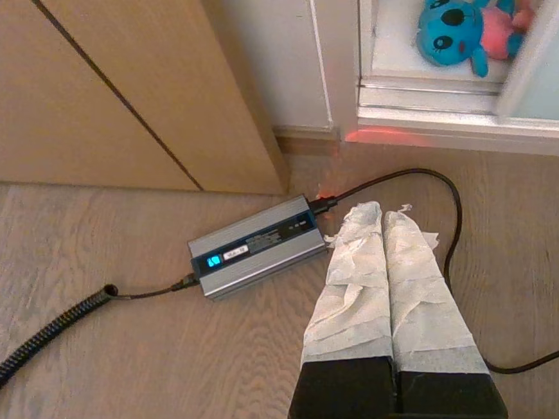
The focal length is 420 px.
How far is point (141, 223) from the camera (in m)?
0.802
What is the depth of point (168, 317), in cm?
74.2
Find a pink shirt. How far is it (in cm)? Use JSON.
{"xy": [496, 35], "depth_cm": 72.5}
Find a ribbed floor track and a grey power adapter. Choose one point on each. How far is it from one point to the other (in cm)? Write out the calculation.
Ribbed floor track: at (427, 96), depth ≈ 77.7 cm
Grey power adapter: at (257, 245), depth ≈ 71.9 cm
Offset in the image plane ≈ 41.1 cm
Depth offset = 77.7 - 71.9 = 5.8 cm
Total distance = √(offset in the image plane² + depth offset²) = √(41.1² + 5.8²) = 41.5 cm
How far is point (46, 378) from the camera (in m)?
0.725
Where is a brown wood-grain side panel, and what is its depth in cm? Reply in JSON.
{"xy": [54, 96], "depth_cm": 53.6}
